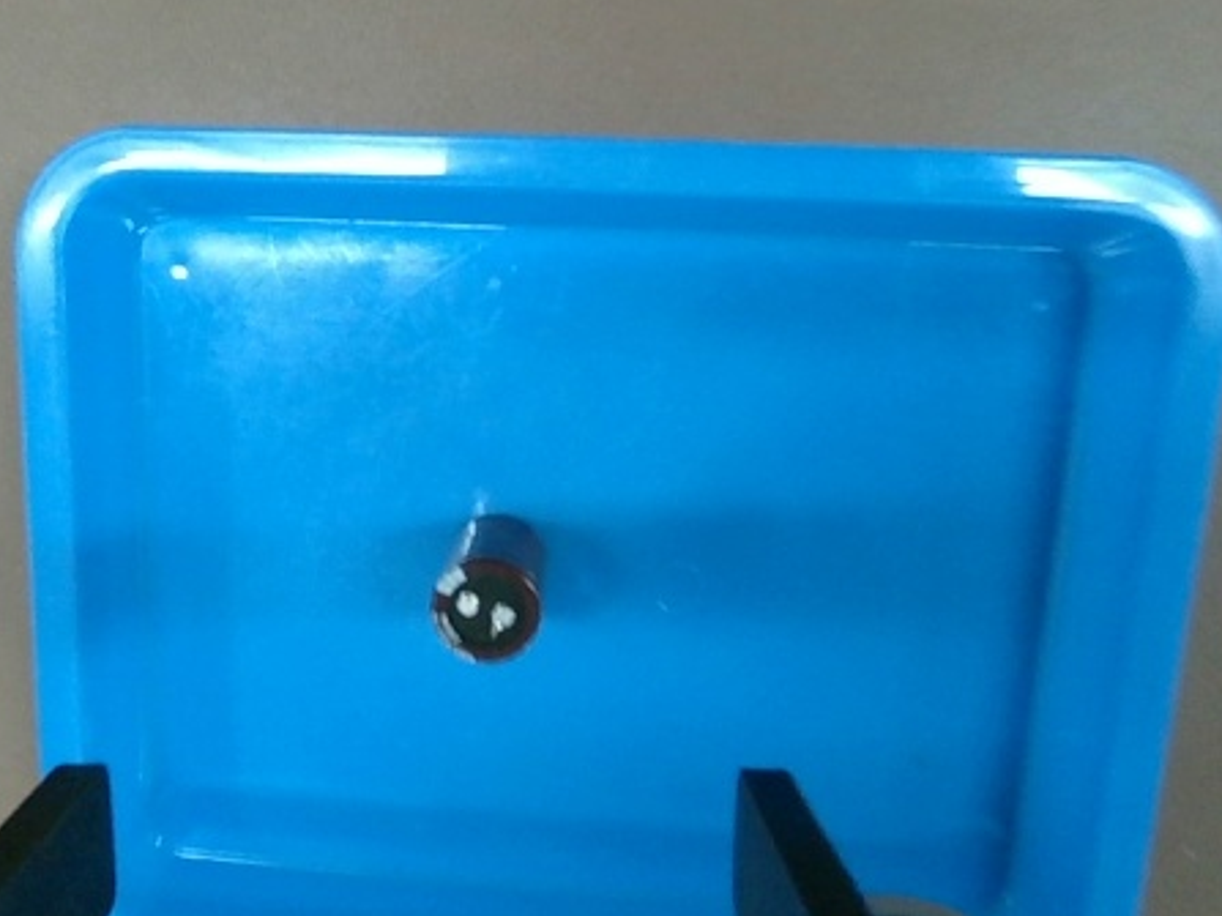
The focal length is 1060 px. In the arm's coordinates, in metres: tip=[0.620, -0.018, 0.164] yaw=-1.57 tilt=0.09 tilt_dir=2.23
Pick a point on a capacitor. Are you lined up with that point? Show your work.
Capacitor: pixel (487, 586)
Spot straight below the gripper: (482, 599)
Error right in the image ≈ 0.001 m
Error up in the image ≈ 0.003 m
Image right, in the arm's axes = (cos(yaw), sin(yaw)) = (cos(-1.57), sin(-1.57)) = (0.001, -1.000)
Image up, in the arm's axes = (-sin(yaw), cos(yaw)) = (1.000, 0.001)
Move = error right × image right + error up × image up = 0.001 × (0.001, -1.000) + 0.003 × (1.000, 0.001) = (0.003, -0.001) m
New position = tip + move = (0.620, -0.018) + (0.003, -0.001) = (0.623, -0.019) m
Length of the move = √(0.003² + (-0.001)²) = 0.003 m
Lined up (within 0.02 m)? 0.003 < 0.02, so yes
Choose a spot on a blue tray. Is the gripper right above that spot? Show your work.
Blue tray: pixel (86, 581)
Spot straight below the gripper: (482, 599)
Error right in the image ≈ -0.123 m
Error up in the image ≈ -0.004 m
Image right, in the arm's axes = (cos(yaw), sin(yaw)) = (cos(-1.57), sin(-1.57)) = (0.001, -1.000)
Image up, in the arm's axes = (-sin(yaw), cos(yaw)) = (1.000, 0.001)
Move = error right × image right + error up × image up = -0.123 × (0.001, -1.000) + (-0.004) × (1.000, 0.001) = (-0.004, 0.123) m
New position = tip + move = (0.620, -0.018) + (-0.004, 0.123) = (0.616, 0.105) m
Length of the move = √((-0.004)² + 0.123²) = 0.123 m
Lined up (within 0.02 m)? 0.123 ≥ 0.02, so no
